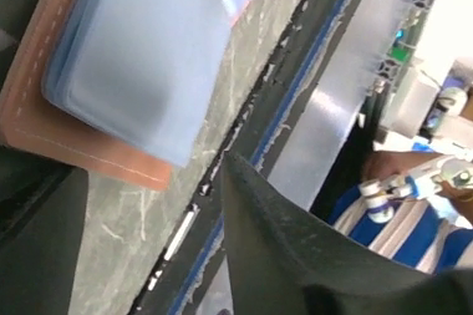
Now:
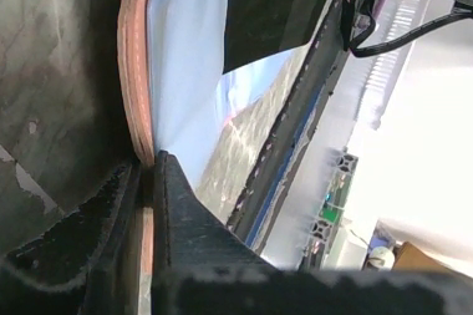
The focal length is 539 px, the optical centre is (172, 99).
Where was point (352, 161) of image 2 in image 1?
out of view
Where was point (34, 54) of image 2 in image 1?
out of view
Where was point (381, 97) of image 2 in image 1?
out of view
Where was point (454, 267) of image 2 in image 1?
out of view
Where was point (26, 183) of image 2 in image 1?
out of view
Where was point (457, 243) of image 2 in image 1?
out of view
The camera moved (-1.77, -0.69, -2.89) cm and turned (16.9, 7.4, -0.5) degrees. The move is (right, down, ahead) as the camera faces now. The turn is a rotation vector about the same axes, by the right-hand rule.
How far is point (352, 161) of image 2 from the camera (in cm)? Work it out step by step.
In image 1: out of view, so can't triangulate
Estimated depth ≈ 86.9 cm
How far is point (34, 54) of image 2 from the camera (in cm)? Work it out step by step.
In image 1: out of view, so can't triangulate
Estimated depth ≈ 10.7 cm
